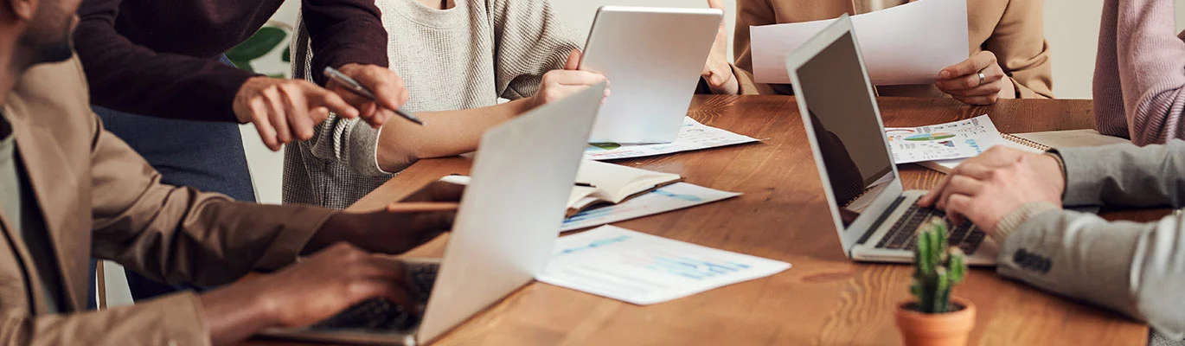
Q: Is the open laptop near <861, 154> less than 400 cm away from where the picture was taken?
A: yes
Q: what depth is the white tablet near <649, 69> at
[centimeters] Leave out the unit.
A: 243.6
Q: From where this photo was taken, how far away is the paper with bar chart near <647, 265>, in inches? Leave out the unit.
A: 69.6
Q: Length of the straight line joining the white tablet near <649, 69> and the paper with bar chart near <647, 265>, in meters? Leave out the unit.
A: 0.719
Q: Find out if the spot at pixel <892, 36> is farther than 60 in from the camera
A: yes
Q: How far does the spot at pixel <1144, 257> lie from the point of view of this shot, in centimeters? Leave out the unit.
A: 159.3
